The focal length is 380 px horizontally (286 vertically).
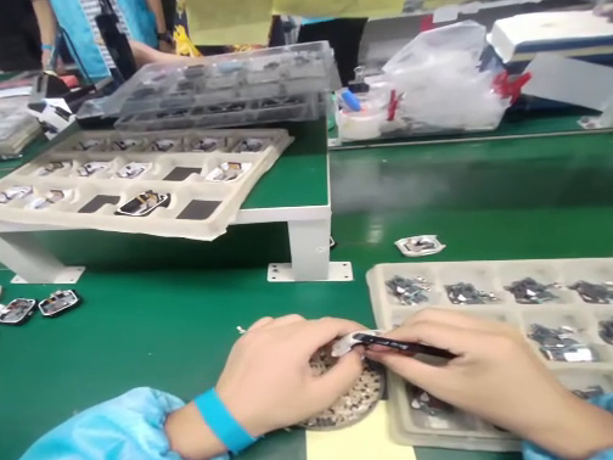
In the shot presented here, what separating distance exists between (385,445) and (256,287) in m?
0.255

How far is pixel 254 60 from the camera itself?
0.611 m

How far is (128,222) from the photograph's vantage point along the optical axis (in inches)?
12.60

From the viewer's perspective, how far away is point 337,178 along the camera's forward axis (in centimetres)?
81.3

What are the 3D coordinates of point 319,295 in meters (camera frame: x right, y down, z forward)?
(0.018, 0.114, 0.493)

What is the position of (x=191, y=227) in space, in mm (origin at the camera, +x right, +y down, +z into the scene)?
(-94, -3, 304)

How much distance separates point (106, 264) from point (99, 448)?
337mm

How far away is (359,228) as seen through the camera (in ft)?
2.954

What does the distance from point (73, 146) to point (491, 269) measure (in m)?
0.539

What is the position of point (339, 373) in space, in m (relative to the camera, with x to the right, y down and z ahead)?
(0.025, 0.138, 0.263)

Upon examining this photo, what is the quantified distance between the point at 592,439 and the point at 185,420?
256 mm

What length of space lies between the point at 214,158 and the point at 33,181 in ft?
0.675

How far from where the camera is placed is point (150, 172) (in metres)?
0.406

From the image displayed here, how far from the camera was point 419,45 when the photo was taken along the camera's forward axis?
2.269 ft

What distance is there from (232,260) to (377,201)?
0.471 m

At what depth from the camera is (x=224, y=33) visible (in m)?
0.601

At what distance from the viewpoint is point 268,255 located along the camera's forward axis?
0.494m

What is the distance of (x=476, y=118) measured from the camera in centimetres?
76.6
